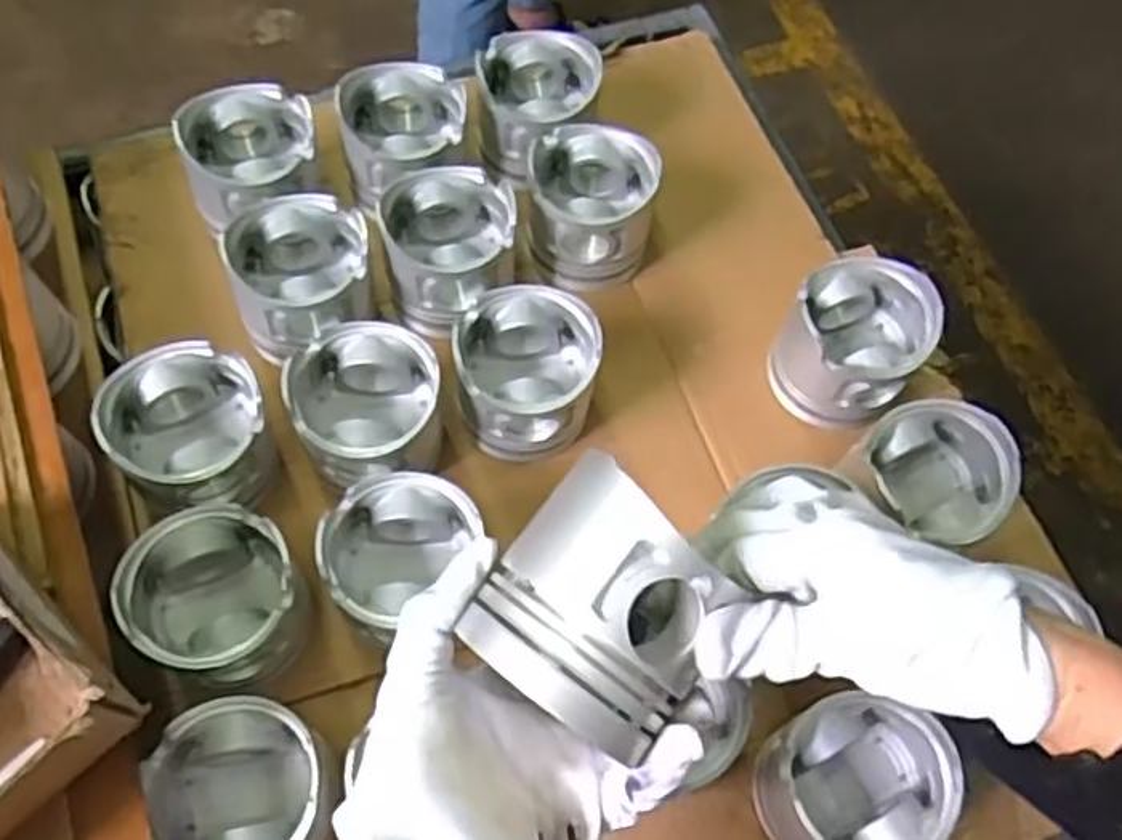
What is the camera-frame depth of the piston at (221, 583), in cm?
56.6
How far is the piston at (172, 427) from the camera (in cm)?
61.0
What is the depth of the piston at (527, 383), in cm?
65.0
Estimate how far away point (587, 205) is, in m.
0.689
